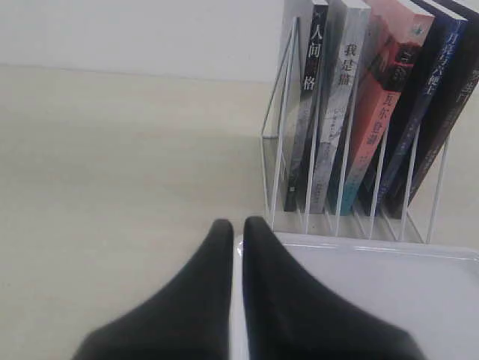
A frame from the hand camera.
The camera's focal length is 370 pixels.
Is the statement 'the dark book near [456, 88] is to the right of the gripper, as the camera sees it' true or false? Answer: true
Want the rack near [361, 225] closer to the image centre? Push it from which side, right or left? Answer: right
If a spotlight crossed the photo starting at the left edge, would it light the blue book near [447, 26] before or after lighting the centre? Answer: after
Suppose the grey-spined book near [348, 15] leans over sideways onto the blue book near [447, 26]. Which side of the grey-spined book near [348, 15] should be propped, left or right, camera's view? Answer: right
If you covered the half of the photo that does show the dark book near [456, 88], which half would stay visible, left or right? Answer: left
